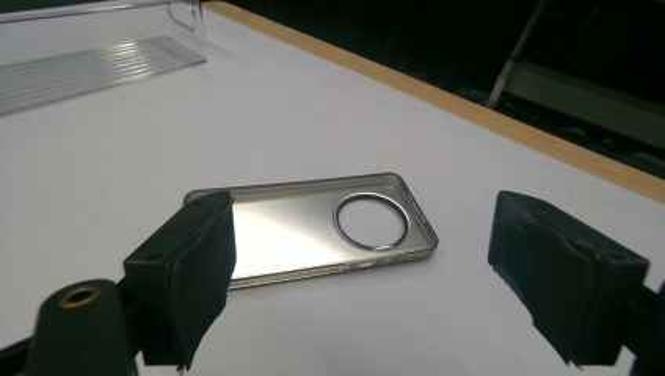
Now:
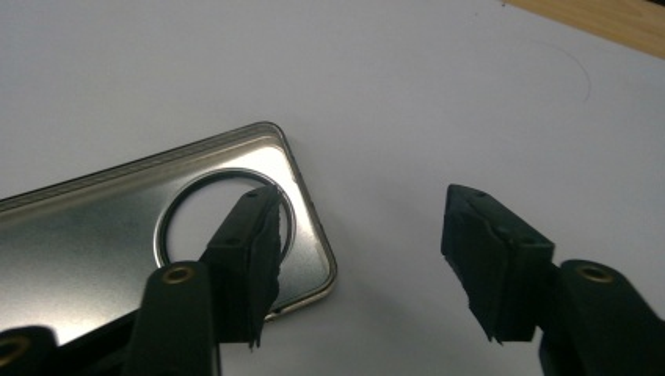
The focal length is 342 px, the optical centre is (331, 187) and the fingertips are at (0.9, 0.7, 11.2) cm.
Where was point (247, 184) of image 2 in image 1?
[379, 202]
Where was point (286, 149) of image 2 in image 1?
[403, 188]
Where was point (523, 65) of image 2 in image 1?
[529, 173]
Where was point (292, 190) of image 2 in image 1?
[405, 208]
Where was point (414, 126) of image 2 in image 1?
[470, 191]
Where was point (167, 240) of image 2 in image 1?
[339, 221]
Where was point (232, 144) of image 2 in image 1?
[371, 181]
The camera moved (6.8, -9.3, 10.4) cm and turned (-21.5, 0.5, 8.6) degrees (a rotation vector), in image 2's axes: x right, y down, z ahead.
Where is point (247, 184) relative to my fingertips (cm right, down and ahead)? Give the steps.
Same point in image 1: (379, 202)
Lens distortion: small
With the camera's turn undone = (379, 202) rotated by (21.5, -0.5, -8.6) degrees = (370, 62)
Disparity in x = 370 − 247 = 123 px
Pixels from centre = 370 − 331 = 39 px
Depth = (focal length × move right − pixels from centre × move ahead) ÷ disparity = (342 × 6.8 − 39 × 10.4) ÷ 123 = (2325.6 − 405.6) ÷ 123 = 1920 ÷ 123 = 15.6 cm
Right of the camera = (x − centre x) × depth ÷ focal length = (247 − 331) × 15.6 ÷ 342 = -3.8 cm
Down from the camera = (y − centre y) × depth ÷ focal length = (184 − 187) × 15.6 ÷ 342 = -0.1 cm
From the fingertips = (right, down, depth) − fingertips = (-3.8, -0.1, 15.6) − (0.9, 0.7, 11.2) = (-4.7, -0.8, 4.4) cm
Between the fingers? no
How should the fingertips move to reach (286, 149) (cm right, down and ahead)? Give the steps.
Same point in image 1: (403, 188)
Lens distortion: small
With the camera's turn undone = (403, 188) rotated by (21.5, -0.5, -8.6) degrees = (395, 42)
Disparity in x = 395 − 286 = 109 px
Pixels from centre = 395 − 331 = 64 px
Depth = (focal length × move right − pixels from centre × move ahead) ÷ disparity = (342 × 6.8 − 64 × 10.4) ÷ 109 = (2325.6 − 665.6) ÷ 109 = 1660 ÷ 109 = 15.2 cm
Right of the camera = (x − centre x) × depth ÷ focal length = (286 − 331) × 15.2 ÷ 342 = -2.0 cm
Down from the camera = (y − centre y) × depth ÷ focal length = (149 − 187) × 15.2 ÷ 342 = -1.7 cm
From the fingertips = (right, down, depth) − fingertips = (-2.0, -1.7, 15.2) − (0.9, 0.7, 11.2) = (-2.9, -2.4, 4.0) cm
Between the fingers? no
